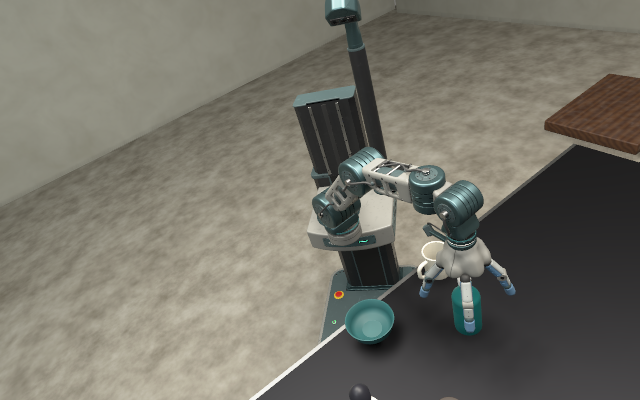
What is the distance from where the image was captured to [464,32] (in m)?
4.88

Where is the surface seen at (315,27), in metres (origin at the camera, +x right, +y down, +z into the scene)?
(-0.059, -2.280, 5.679)

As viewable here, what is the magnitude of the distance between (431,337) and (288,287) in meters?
1.52

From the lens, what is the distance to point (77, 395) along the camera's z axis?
7.567ft

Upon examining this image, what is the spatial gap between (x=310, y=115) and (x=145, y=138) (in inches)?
154.82

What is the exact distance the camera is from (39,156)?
447.5 cm

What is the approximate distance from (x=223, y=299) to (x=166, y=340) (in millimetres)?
382

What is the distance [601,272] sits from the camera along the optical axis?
1106 mm

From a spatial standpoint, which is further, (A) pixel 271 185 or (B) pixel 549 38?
(B) pixel 549 38

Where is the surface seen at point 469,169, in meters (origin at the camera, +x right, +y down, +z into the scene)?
(1.022, -0.208, 2.937)

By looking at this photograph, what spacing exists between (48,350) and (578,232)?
290.1 centimetres

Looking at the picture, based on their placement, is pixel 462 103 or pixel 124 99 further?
pixel 124 99

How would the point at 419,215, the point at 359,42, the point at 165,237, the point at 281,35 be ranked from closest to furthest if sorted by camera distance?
the point at 359,42 < the point at 419,215 < the point at 165,237 < the point at 281,35

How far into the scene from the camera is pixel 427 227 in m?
0.96

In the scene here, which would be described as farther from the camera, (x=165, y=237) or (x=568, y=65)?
(x=568, y=65)

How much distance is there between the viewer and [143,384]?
7.384 feet

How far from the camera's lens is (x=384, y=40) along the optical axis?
5.35m

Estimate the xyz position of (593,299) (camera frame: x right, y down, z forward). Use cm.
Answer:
(67.1, 24.4, 105.4)

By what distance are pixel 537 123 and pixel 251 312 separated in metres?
2.42

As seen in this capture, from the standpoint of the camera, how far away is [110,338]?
8.442 ft

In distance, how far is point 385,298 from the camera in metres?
1.22

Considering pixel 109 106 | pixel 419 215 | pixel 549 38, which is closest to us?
pixel 419 215

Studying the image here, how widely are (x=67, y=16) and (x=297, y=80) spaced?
238.6 cm
